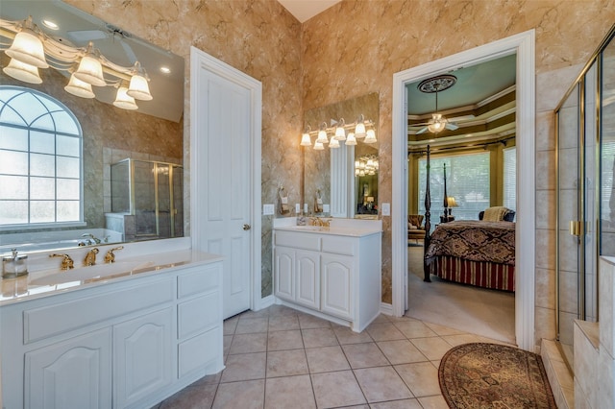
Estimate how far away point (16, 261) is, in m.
1.21
